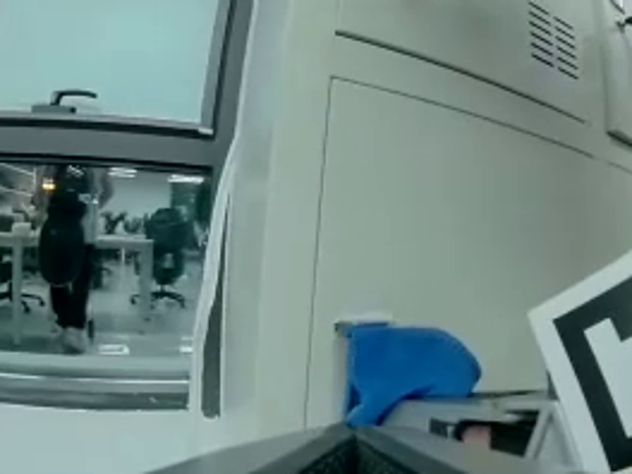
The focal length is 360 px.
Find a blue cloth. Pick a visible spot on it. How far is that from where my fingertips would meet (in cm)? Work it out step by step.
Where the fingertips would meet: pixel (377, 411), depth ≈ 11.0 cm
Blue cloth: pixel (393, 362), depth ≈ 19.8 cm
Forward = object depth − fingertip depth = 19.8 − 11.0 = 8.8 cm
Right of the fingertips ≈ 1.5 cm
Down from the fingertips ≈ 1.3 cm
Total distance = √(forward² + right² + down²) = √(8.8² + 1.5² + 1.3²) = 9.0 cm
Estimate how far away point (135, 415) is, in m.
0.766
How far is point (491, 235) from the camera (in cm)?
25.6
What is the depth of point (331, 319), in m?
0.212
